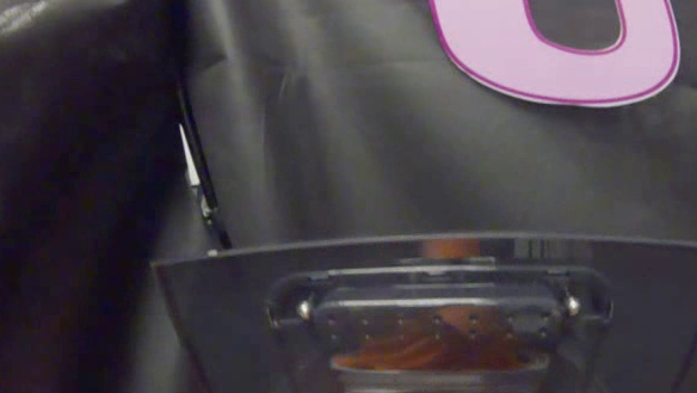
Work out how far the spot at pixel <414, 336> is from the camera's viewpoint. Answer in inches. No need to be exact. approximately 8 in
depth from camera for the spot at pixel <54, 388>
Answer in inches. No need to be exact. approximately 8 in
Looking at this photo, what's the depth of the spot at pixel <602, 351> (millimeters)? approximately 187 mm
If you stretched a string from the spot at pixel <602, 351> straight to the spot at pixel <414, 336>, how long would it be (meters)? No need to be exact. approximately 0.12 m
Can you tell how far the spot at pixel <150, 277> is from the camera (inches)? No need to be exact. approximately 13 in
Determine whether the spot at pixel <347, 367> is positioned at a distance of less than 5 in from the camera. no
